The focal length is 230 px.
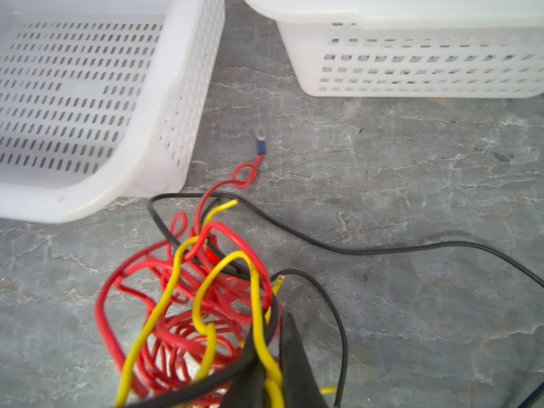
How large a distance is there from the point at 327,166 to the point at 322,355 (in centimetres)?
13.1

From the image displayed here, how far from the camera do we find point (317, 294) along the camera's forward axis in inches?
6.69

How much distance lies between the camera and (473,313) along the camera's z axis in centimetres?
15.8

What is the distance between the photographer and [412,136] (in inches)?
7.53

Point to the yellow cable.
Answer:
(259, 328)

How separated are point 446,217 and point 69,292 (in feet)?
0.994

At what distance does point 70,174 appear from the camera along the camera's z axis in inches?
8.17

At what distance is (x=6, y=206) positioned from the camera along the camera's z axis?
90 mm

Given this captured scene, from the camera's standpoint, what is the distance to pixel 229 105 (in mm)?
215

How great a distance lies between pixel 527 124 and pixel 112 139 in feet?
1.179

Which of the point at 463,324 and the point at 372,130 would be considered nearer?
the point at 463,324

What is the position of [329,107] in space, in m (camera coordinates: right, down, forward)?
(0.052, -0.082, 0.205)

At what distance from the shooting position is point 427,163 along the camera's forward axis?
0.606 feet

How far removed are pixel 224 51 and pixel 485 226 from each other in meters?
0.270

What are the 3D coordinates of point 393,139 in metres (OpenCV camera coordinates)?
(0.102, -0.052, 0.192)

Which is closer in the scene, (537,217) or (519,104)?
(537,217)

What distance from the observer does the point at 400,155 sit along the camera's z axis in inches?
7.42

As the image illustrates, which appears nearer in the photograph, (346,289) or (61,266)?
(346,289)
